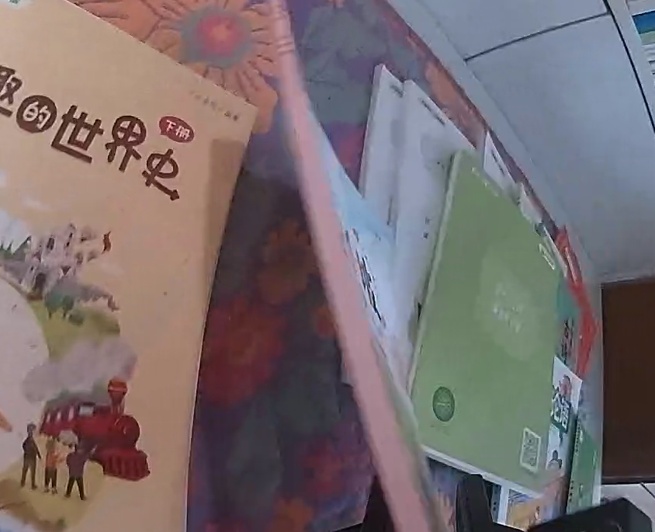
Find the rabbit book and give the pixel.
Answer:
(352,330)

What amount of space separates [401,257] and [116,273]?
170mm

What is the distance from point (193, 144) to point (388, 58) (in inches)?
7.95

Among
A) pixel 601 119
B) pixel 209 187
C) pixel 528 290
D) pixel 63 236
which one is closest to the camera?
pixel 63 236

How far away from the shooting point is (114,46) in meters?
0.17

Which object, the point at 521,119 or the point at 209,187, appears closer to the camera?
the point at 209,187

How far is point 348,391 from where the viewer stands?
0.23 metres

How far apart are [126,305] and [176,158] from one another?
0.210 ft

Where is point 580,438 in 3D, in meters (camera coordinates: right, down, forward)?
(0.277, 0.184, 0.446)

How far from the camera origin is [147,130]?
17.9 cm

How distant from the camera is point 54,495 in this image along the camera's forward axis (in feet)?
0.40

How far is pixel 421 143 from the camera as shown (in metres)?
0.33

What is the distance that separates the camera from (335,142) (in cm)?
26.9

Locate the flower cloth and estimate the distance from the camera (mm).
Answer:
(275, 391), 200 mm

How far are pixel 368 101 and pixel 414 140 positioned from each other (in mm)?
44

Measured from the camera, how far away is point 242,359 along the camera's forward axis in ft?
0.63

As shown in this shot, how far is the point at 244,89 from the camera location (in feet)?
0.73

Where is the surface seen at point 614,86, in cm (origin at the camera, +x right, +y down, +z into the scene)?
(30.9, -22.5, 45.1)

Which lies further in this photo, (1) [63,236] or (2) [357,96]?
(2) [357,96]
